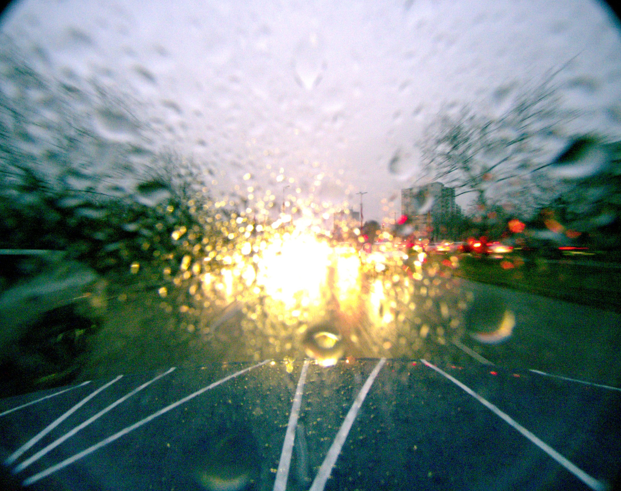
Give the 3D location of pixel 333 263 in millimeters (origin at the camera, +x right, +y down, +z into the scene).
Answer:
(1738, 1449, 17736)

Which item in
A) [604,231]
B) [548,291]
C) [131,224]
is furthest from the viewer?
[604,231]

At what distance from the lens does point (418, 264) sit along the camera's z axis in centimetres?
1336

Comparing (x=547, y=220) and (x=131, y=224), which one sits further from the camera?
(x=547, y=220)

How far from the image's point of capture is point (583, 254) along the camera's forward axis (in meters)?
18.2

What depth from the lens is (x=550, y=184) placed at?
1168 inches

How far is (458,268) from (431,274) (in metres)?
3.54

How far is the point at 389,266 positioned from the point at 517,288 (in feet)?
18.6

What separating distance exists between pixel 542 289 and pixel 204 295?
10666 mm

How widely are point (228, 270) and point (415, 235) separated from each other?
53.9 m

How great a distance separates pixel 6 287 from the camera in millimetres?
2133

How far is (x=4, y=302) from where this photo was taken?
214 cm

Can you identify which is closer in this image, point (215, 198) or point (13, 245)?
point (13, 245)

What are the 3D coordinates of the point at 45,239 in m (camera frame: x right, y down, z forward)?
(-15.64, -0.37, 13.03)

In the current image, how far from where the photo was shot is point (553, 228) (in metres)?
33.1

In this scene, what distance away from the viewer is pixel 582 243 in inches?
1165

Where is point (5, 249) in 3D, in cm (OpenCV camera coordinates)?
(-1347, 18, 973)

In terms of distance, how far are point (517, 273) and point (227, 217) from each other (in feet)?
232

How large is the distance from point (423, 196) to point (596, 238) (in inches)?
1210

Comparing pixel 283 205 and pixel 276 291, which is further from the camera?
pixel 283 205

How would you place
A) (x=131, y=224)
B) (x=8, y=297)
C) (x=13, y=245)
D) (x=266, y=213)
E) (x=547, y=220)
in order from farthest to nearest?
(x=266, y=213) > (x=547, y=220) > (x=131, y=224) > (x=13, y=245) > (x=8, y=297)

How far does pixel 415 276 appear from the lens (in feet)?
33.8

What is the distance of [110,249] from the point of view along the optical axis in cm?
1479
